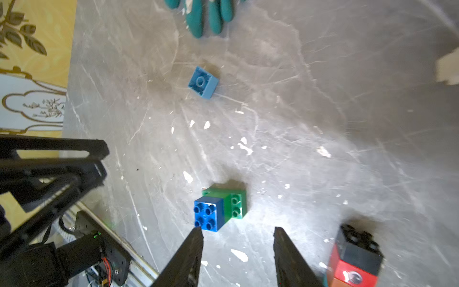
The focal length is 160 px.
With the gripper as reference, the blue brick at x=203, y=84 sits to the left.
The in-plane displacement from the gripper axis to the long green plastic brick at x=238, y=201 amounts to 3 mm right and 72 mm down.
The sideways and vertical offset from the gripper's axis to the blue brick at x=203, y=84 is 46 mm left and 57 mm up.
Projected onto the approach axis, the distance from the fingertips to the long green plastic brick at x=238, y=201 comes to 98 mm.
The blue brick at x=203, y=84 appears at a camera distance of 229 mm.
